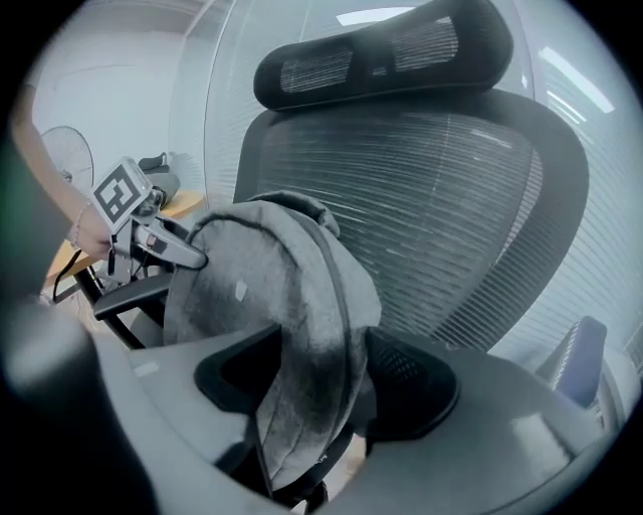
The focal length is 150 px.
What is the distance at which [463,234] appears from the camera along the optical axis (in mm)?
139

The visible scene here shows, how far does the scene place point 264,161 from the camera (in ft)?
0.952

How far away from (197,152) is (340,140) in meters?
0.863

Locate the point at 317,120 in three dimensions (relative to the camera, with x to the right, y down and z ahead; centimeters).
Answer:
(-0.7, -21.7, 19.6)

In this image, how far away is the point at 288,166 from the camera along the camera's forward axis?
0.842 ft

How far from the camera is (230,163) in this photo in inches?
19.22

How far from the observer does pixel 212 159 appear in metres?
0.535

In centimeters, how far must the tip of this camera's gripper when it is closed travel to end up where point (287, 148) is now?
29.8

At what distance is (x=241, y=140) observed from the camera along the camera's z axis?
0.415 meters

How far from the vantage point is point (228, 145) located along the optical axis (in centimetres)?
45.8

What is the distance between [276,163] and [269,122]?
4.07 inches

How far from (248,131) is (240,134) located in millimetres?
227

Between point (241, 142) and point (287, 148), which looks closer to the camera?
point (287, 148)

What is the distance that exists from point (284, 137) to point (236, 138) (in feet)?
1.178

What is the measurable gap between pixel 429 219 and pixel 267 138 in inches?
13.48

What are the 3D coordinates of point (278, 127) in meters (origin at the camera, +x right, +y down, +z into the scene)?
(-0.087, -0.256, 0.244)

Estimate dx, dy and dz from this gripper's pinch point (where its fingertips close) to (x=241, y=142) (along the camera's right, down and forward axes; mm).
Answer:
(-275, -448, 313)

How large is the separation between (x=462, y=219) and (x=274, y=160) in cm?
33.1

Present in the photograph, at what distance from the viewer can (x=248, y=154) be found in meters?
0.290

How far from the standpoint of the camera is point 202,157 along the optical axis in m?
0.551

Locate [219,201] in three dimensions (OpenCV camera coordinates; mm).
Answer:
(-494, -258, 624)
